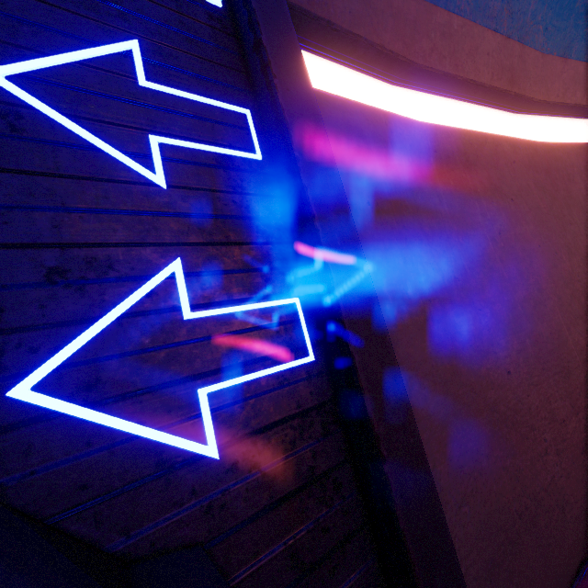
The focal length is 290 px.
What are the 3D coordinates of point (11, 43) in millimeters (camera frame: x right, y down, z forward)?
(-1391, -1232, 1447)

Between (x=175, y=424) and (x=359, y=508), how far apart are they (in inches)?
47.4

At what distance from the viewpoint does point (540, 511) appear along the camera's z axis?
137 inches

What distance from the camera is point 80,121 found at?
1516 mm

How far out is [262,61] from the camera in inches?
83.9

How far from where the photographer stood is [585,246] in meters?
5.96

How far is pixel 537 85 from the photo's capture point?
6078mm

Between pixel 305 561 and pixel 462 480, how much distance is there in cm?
231

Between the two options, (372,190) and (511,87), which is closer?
(372,190)

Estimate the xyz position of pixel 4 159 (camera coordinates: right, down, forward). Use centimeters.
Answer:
(-128, -59, 129)

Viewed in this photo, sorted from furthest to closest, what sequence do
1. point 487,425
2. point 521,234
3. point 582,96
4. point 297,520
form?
point 582,96 → point 521,234 → point 487,425 → point 297,520

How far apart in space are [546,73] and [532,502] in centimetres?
795

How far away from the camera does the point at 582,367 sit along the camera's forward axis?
15.5 feet

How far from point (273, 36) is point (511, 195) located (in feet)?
16.7

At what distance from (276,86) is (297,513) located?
2.66 m

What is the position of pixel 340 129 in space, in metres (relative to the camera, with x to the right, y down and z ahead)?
(0.56, -2.00, 3.57)

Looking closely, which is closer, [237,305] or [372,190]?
[237,305]

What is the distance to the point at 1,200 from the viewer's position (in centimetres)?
125

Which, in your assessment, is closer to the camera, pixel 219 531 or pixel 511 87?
pixel 219 531

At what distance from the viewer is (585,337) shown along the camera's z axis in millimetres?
5031

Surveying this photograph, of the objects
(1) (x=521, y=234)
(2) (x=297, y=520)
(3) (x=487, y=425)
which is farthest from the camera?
(1) (x=521, y=234)

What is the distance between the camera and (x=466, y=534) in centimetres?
282

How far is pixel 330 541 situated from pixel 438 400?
208 cm
